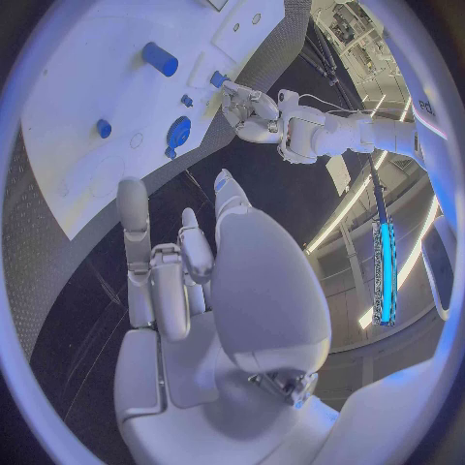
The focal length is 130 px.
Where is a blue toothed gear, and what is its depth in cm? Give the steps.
Position in the image: (179, 131)
Opposite edges: (165, 153), (188, 118)
Apparent size = √((188 − 165)² + (153 − 118)²) = 42 px
Physical size ≈ 7.8 cm
Depth = focal length × physical size ÷ apparent size = 130 × 7.8 ÷ 42 = 24.1 cm
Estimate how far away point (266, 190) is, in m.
1.076
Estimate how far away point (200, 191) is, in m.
1.178
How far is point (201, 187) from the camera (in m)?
1.158
